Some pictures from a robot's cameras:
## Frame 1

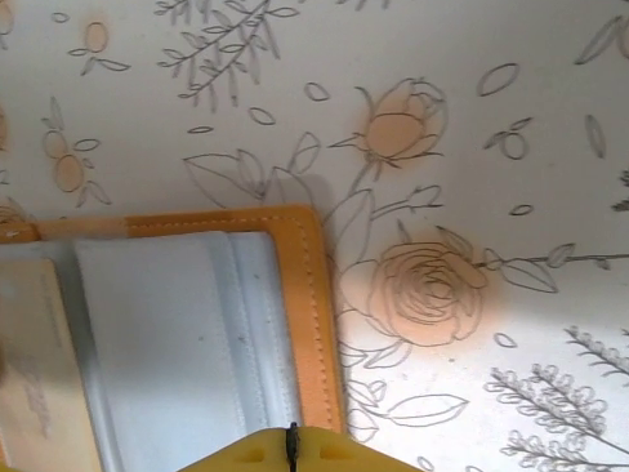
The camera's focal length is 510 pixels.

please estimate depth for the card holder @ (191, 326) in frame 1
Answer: around 13.3 centimeters
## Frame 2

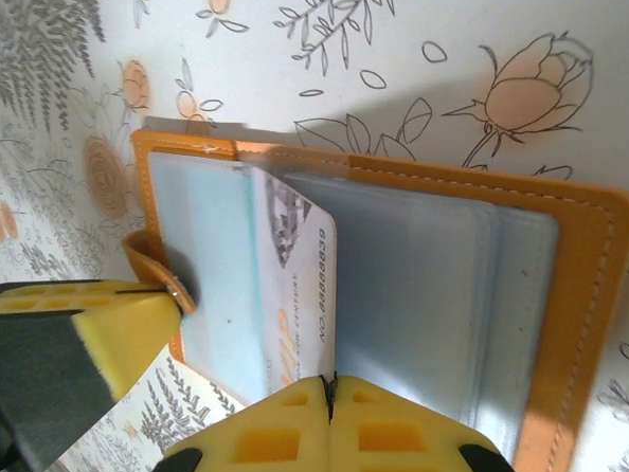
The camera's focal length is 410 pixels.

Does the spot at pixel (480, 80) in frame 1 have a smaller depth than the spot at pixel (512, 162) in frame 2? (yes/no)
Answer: no
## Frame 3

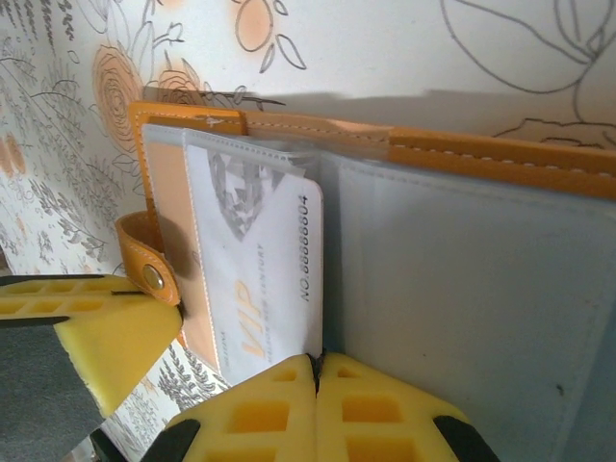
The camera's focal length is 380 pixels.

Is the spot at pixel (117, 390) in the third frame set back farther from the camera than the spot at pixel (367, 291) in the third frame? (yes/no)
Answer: yes
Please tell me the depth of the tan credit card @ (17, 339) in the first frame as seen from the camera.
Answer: around 16.8 centimeters
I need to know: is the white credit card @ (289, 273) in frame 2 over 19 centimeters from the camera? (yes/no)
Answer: no
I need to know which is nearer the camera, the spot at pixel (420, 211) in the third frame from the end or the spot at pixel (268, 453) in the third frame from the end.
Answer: the spot at pixel (268, 453) in the third frame from the end
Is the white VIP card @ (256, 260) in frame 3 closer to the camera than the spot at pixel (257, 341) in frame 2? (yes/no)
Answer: yes
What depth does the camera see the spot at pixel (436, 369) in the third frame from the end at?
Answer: around 12.3 centimeters
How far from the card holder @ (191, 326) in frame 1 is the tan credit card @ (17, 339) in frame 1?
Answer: around 8.0 centimeters
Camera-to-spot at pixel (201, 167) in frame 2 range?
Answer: around 13.6 centimeters
